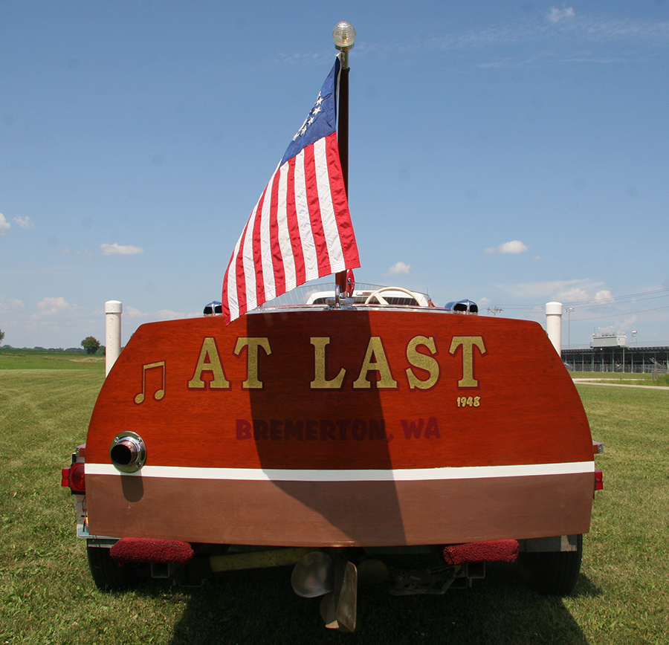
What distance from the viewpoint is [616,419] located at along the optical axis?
14148 millimetres

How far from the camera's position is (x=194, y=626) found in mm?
3545

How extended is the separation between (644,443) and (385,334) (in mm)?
9844

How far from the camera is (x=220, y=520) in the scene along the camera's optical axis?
8.91 feet

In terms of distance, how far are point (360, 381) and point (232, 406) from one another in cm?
64

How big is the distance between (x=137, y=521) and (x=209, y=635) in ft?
3.82

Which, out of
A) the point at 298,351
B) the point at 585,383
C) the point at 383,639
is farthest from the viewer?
the point at 585,383

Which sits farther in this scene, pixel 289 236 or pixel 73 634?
pixel 73 634

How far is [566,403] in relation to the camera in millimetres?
2807

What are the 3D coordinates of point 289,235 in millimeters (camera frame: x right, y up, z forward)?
(-235, 456, 2895)

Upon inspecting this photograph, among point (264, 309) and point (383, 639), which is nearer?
point (383, 639)

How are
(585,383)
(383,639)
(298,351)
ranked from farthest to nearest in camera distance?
1. (585,383)
2. (383,639)
3. (298,351)

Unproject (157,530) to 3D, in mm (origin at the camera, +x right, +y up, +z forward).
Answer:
(-879, -1038, 2760)

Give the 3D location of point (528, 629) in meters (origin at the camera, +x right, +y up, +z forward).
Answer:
(1.22, -1.94, 3.50)

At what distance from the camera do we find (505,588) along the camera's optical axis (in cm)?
409

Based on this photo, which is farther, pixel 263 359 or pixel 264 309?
pixel 264 309

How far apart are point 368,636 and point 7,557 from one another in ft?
10.3

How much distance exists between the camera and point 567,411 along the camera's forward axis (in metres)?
2.81

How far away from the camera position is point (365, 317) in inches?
105

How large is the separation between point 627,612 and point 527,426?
2.00 metres

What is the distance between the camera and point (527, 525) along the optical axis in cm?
277

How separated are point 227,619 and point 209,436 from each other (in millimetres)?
1660

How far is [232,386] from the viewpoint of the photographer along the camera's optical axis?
8.87 feet
